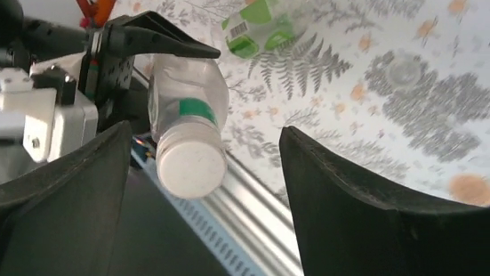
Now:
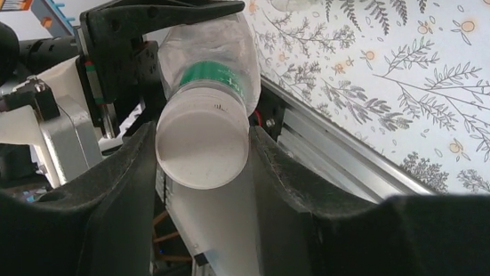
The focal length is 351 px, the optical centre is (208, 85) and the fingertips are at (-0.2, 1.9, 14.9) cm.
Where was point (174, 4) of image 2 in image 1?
[171, 36]
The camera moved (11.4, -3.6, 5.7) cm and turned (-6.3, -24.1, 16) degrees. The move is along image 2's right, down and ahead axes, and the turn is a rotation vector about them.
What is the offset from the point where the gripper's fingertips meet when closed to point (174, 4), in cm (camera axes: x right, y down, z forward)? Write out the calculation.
In image 1: (171, 36)
Lens distortion: small
Corrected for the turn = (171, 36) rotated by (6.3, 24.1, -16) degrees = (303, -15)
Disparity in x = 303 − 174 = 129 px
Pixels from centre = 303 − 208 = 95 px
Depth = (focal length × move right − pixels from centre × move ahead) / disparity = (351 × 11.4 − 95 × 5.7) / 129 = (4001.4 − 541.5) / 129 = 3459.9 / 129 = 26.8 cm
Right of the camera = (x − centre x) × depth / focal length = (174 − 208) × 26.8 / 351 = -2.6 cm
Down from the camera = (y − centre y) × depth / focal length = (4 − 85) × 26.8 / 351 = -6.2 cm
From the fingertips = (right, down, depth) − fingertips = (-2.6, -6.2, 26.8) − (-0.2, 1.9, 14.9) = (-2.4, -8.1, 11.9) cm
Would closing now pinch that exact spot? no
